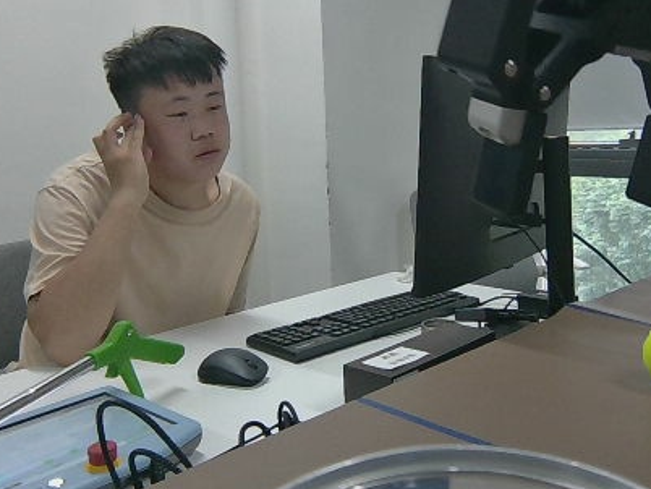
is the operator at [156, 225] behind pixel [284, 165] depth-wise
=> no
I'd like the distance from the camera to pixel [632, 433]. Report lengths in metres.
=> ~0.629 m
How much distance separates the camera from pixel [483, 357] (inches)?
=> ~33.0 in
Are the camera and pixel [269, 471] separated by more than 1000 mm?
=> no
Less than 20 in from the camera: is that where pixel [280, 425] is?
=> no
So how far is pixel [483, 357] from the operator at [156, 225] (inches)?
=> ~29.2 in
